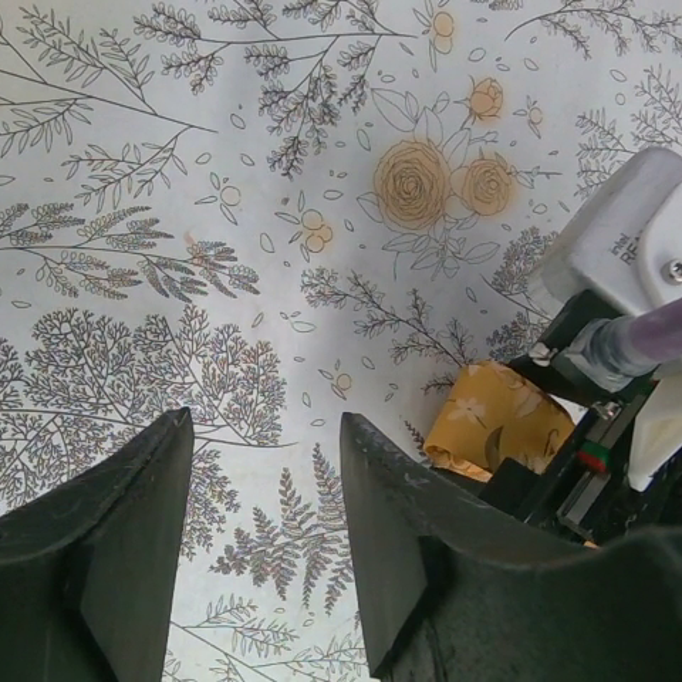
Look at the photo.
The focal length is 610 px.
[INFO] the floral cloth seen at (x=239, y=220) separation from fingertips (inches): 4.8
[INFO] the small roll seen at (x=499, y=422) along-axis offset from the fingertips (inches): 2.3
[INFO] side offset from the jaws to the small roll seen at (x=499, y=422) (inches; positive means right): 3.9
